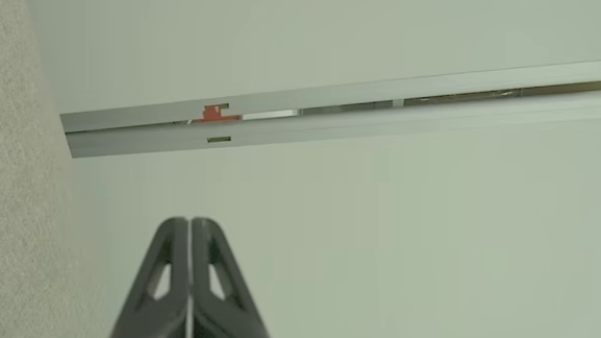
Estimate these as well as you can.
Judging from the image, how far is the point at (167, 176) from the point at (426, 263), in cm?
46.6 cm
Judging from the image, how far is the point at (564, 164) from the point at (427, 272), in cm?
26.0 cm
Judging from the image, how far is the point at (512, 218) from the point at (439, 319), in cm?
23.2 cm
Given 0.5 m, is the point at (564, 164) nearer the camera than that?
nope
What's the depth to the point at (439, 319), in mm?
994 mm
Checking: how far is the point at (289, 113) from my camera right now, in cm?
76.4 cm
